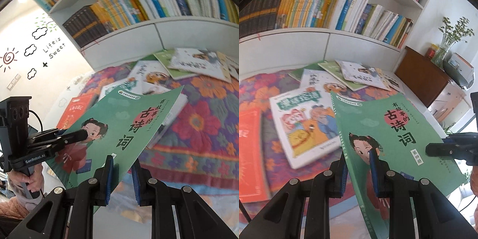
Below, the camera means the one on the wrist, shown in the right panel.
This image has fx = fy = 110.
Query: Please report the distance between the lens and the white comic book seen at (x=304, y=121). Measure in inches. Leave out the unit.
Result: 9.4
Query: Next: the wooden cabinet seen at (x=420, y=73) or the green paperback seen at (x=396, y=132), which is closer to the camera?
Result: green paperback
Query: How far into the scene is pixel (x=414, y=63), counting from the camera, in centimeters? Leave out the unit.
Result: 59.9
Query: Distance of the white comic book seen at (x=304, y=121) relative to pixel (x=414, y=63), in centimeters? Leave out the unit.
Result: 70.2
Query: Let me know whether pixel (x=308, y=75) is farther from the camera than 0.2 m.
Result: yes
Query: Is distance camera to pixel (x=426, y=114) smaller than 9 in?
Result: no
